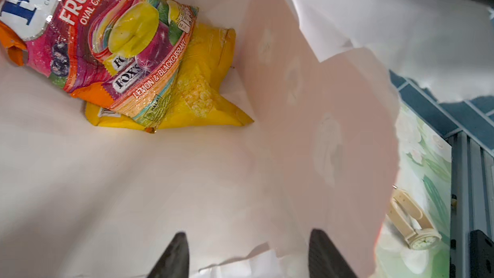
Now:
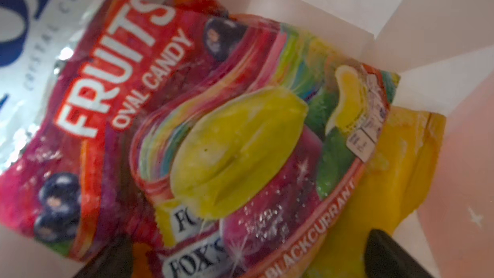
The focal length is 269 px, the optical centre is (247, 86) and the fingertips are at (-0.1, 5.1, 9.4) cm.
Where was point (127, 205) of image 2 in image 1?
[90, 63]
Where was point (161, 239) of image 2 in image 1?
[109, 74]
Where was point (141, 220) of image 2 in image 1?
[97, 70]
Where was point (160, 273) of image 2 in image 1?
[112, 87]
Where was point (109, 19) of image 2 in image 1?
out of view
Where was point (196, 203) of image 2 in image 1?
[123, 52]
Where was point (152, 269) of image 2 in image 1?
[107, 89]
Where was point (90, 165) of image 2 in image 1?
[72, 38]
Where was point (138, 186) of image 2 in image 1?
[93, 54]
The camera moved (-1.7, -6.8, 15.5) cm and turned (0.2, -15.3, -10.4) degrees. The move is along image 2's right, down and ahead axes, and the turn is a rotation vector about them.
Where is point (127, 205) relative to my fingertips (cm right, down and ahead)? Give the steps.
Match in image 1: (90, 63)
Lens distortion: small
With the camera's turn undone = (90, 63) rotated by (-0.2, 15.3, 10.4) degrees = (180, 47)
Shift in y = 47 - 205 = -158 px
Pixels from centre = 47 - 86 = -39 px
Depth = (focal length * move down - pixels from centre * move ahead) / shift = (269 * (-6.8) - (-39) * 15.5) / (-158) = (-1829.2 - (-604.5)) / (-158) = -1224.7 / (-158) = 7.8 cm
Right of the camera ~ -3.5 cm
Down from the camera ~ 3.2 cm
Offset = (right, down, depth) - fingertips = (-3.5, 3.2, 7.8) - (-0.1, 5.1, 9.4) = (-3.4, -1.9, -1.6) cm
Would closing now pinch that exact spot? no
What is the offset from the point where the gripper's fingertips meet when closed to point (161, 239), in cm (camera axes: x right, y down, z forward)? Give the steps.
Match in image 1: (109, 74)
Lens distortion: small
With the camera's turn undone = (109, 74) rotated by (-0.2, 15.3, 10.4) degrees = (194, 60)
Shift in y = 60 - 239 = -179 px
Pixels from centre = 60 - 86 = -26 px
Depth = (focal length * move down - pixels from centre * move ahead) / shift = (269 * (-6.8) - (-26) * 15.5) / (-179) = (-1829.2 - (-403)) / (-179) = -1426.2 / (-179) = 8.0 cm
Right of the camera ~ -2.5 cm
Down from the camera ~ 4.2 cm
Offset = (right, down, depth) - fingertips = (-2.5, 4.2, 8.0) - (-0.1, 5.1, 9.4) = (-2.4, -0.9, -1.4) cm
Would closing now pinch that exact spot? maybe
